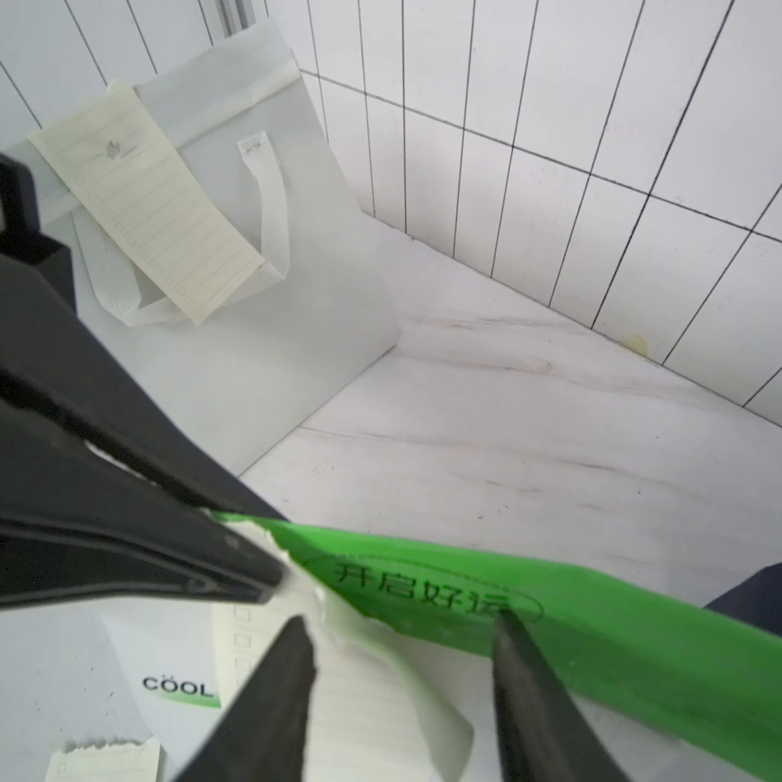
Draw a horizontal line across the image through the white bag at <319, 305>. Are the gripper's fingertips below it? Yes.
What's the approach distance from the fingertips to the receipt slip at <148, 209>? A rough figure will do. 24 cm.
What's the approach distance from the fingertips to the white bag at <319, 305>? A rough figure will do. 31 cm.
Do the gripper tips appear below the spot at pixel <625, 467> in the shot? Yes.
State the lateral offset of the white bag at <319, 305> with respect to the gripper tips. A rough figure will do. 7 cm left.
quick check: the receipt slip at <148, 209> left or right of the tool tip Left.
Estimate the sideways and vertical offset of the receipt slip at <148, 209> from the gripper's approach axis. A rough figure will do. 17 cm left and 6 cm up.
